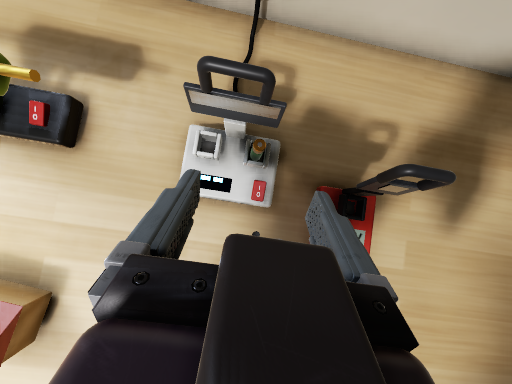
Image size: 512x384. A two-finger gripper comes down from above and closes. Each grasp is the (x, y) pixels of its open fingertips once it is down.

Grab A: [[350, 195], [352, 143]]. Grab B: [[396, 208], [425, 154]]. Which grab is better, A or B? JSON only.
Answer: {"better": "B", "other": "misses"}

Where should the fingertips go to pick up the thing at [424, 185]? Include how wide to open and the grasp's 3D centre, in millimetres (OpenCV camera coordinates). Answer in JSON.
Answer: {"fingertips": [[402, 195], [406, 161]], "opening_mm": 31, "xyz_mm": [135, -12, 184]}

